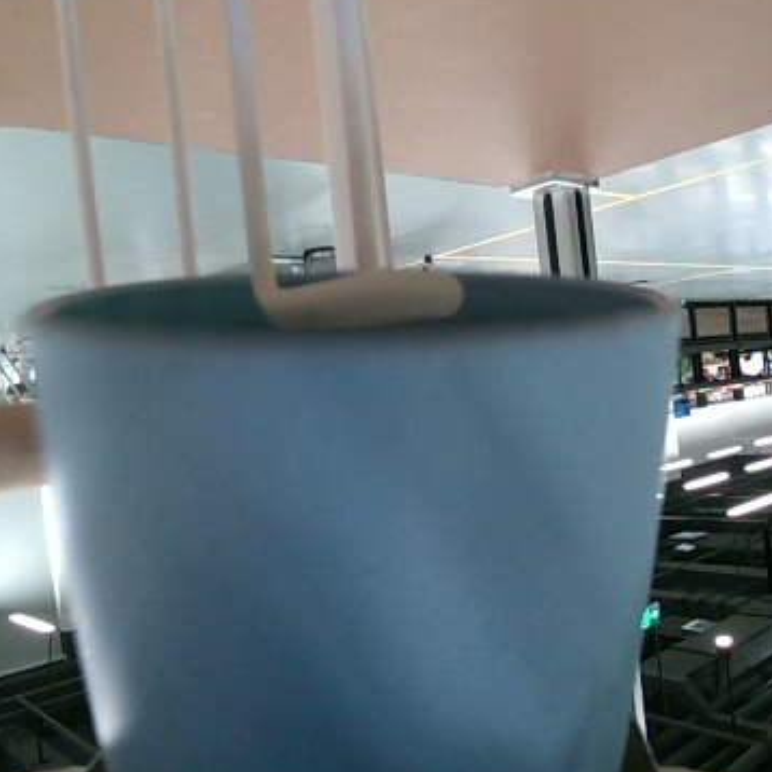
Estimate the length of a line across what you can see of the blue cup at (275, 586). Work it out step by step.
True size ≈ 6.2 cm
Endpoints: (63, 586), (648, 586)
Apparent size = 648 - 63 = 585 px
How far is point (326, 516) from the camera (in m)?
0.071
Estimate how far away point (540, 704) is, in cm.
8.4
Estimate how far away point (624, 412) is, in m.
0.080
